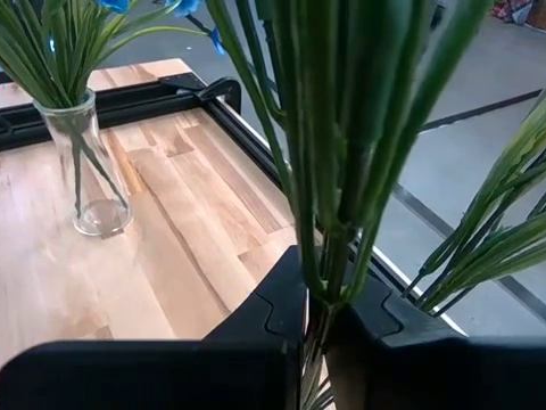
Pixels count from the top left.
point column 487, row 165 camera distance:
206.3 centimeters.
distance from camera to point column 478, row 119:
246.1 centimeters.
point column 104, row 297 camera distance:
33.5 centimeters.
deeper object, point column 523, row 131 vs point column 46, row 228:
Point column 46, row 228.
nearer of point column 39, row 303 and point column 19, row 31:
Point column 19, row 31.
